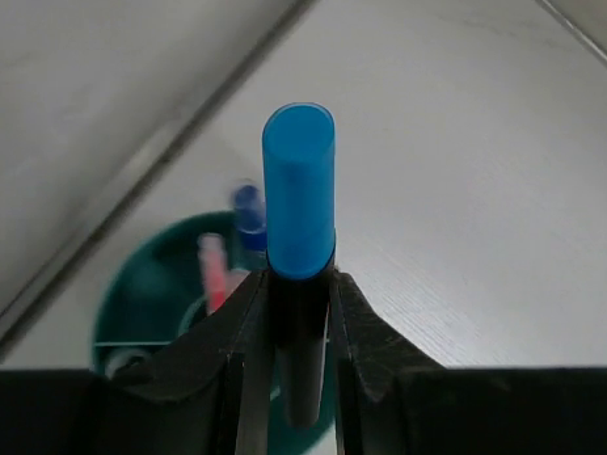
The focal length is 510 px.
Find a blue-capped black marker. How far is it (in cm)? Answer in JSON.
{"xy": [298, 138], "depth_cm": 10.2}
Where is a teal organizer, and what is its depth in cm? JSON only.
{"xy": [155, 302], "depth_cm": 29.6}
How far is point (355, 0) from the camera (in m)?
0.460
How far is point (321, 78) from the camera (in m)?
0.435
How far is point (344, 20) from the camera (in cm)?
45.2
